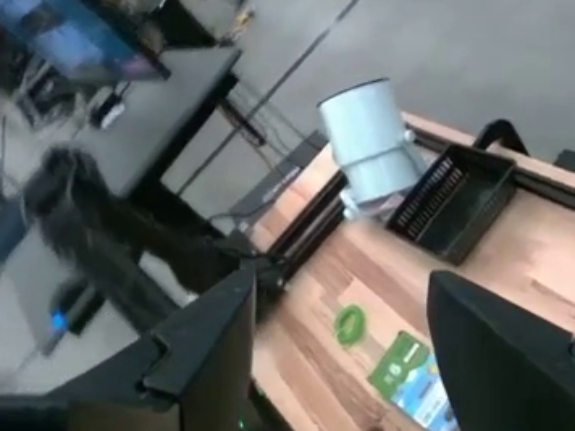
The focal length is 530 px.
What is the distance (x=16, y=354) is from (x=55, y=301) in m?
2.410

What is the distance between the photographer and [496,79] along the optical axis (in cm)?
201.6

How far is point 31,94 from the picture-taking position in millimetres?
3870

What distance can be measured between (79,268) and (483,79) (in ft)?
6.332

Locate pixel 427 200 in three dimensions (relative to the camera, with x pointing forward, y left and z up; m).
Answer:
(0.724, -0.193, 0.020)

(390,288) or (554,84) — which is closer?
(390,288)

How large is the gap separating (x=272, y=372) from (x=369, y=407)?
176 mm

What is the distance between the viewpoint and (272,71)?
3.265 meters

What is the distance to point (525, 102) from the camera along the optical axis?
1856 millimetres

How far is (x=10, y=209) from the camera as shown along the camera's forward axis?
308.8 centimetres

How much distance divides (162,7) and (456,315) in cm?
380.5

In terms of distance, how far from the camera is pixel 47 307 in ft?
3.856

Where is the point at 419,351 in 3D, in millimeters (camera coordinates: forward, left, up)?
(603, -151, -155)

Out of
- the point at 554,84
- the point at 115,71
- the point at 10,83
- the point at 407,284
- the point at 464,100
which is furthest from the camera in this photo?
the point at 10,83

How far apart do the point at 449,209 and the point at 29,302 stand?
1.031m

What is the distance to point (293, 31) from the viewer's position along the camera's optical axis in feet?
11.269

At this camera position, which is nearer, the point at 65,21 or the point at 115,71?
the point at 65,21

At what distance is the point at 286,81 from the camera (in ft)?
10.156

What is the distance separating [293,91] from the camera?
296.8cm

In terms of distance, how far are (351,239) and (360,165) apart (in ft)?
0.490

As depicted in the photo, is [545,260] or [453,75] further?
[453,75]

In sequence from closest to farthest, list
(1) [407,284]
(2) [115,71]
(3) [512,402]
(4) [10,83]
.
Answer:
(3) [512,402] → (1) [407,284] → (2) [115,71] → (4) [10,83]

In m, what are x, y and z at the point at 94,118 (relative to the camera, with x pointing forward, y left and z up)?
(1.490, 0.548, 0.276)
